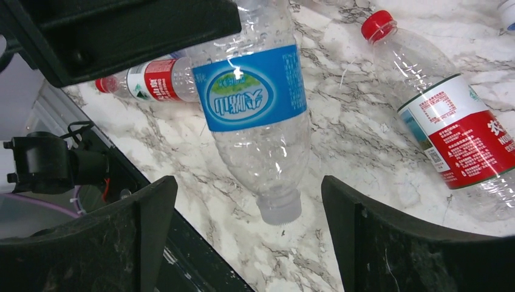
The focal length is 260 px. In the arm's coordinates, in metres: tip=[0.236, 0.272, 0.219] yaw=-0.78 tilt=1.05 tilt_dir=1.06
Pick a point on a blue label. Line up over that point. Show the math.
Blue label: at (249, 85)
Going straight down, the gripper lands at: (252, 180)
Error right in the image ≈ 0.009 m
Error up in the image ≈ 0.049 m
Image right, in the arm's axes = (cos(yaw), sin(yaw)) = (cos(-0.78), sin(-0.78)) = (0.711, -0.703)
Image up, in the arm's axes = (-sin(yaw), cos(yaw)) = (0.703, 0.711)
Move = error right × image right + error up × image up = 0.009 × (0.711, -0.703) + 0.049 × (0.703, 0.711) = (0.041, 0.029) m
New position = tip + move = (0.236, 0.272) + (0.041, 0.029) = (0.277, 0.301) m
Distance to move = √(0.041² + 0.029²) = 0.050 m
Lined up already (within 0.02 m)? 0.050 ≥ 0.02, so no
